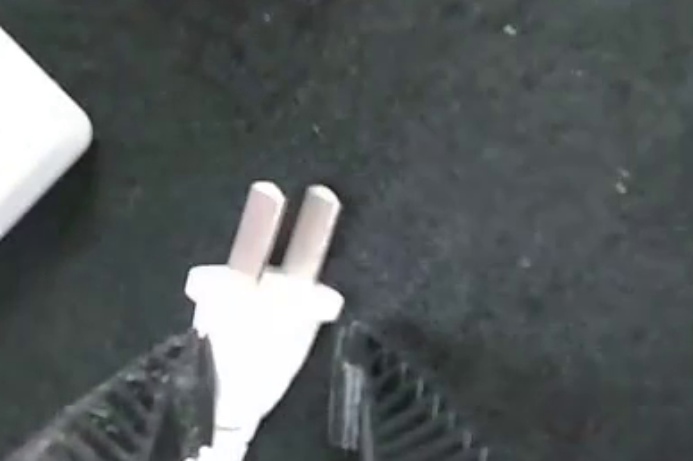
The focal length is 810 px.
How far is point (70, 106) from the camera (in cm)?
11.8
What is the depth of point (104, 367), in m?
0.134
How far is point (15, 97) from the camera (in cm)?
11.2
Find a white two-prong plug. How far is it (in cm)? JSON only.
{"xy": [261, 315], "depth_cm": 12.4}
